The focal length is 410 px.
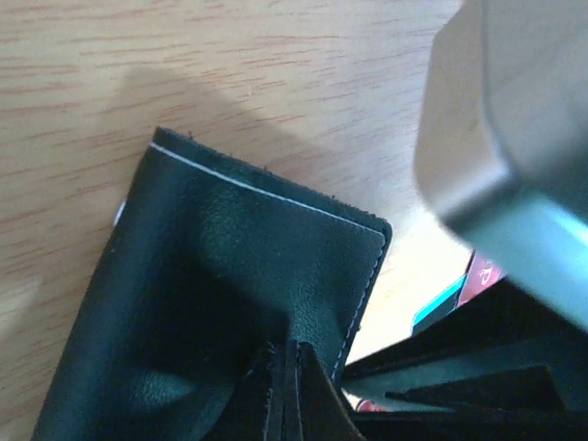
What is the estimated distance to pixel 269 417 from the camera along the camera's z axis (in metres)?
0.07

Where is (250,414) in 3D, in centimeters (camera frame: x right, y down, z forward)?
(-0.7, 3.0, 6.2)

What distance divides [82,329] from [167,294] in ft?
0.05

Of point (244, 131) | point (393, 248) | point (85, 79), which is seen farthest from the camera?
point (393, 248)

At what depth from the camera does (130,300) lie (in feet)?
0.24

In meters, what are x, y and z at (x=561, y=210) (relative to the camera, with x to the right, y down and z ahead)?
(0.019, -0.001, 0.029)

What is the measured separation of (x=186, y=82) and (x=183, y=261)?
0.108ft

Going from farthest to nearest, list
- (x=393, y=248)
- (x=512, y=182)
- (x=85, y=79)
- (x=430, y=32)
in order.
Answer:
(x=393, y=248)
(x=430, y=32)
(x=85, y=79)
(x=512, y=182)

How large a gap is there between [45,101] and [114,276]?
3.1 cm

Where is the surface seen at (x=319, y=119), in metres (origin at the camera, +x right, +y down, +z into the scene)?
(0.006, -0.025, 0.100)

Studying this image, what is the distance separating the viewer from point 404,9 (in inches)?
4.21

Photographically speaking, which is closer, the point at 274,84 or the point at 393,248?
the point at 274,84

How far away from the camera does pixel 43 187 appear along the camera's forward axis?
6.3cm

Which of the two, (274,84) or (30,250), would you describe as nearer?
(30,250)

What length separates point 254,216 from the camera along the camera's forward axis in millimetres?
83

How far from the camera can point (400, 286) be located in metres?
0.16

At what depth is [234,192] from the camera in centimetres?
7.9

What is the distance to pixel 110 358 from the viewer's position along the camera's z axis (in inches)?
2.87

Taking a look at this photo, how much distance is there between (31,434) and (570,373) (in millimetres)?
116

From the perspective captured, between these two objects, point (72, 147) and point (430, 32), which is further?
point (430, 32)

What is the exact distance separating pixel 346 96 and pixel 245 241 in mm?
47

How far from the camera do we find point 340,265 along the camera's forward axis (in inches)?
4.09

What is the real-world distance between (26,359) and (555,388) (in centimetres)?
11.6
